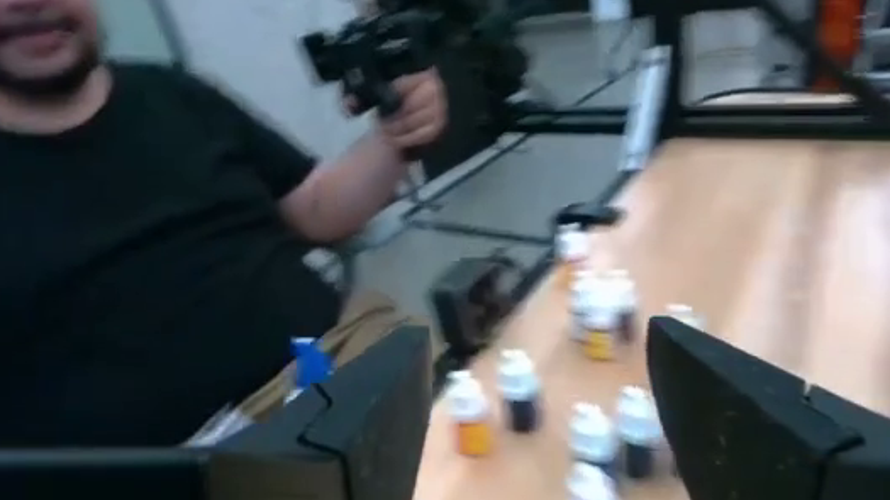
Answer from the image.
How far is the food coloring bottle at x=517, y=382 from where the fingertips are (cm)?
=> 18.4
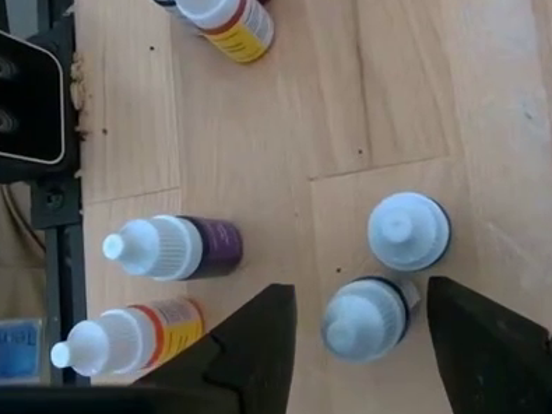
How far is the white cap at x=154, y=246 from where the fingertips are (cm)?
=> 5.2
